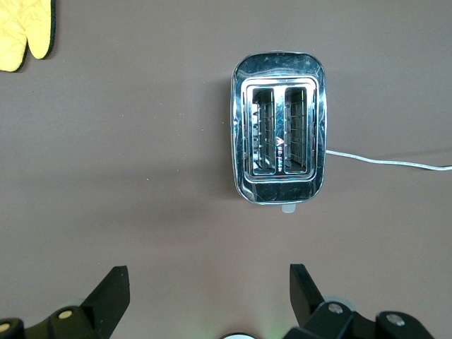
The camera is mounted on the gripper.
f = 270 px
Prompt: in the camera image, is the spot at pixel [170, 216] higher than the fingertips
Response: Yes

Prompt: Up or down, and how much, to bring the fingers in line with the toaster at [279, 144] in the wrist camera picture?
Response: Up 69mm

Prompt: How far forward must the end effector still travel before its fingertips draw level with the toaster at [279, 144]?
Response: ~300mm

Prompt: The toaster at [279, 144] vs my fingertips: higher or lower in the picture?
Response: Higher

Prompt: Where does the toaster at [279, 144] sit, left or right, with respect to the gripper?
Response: Right

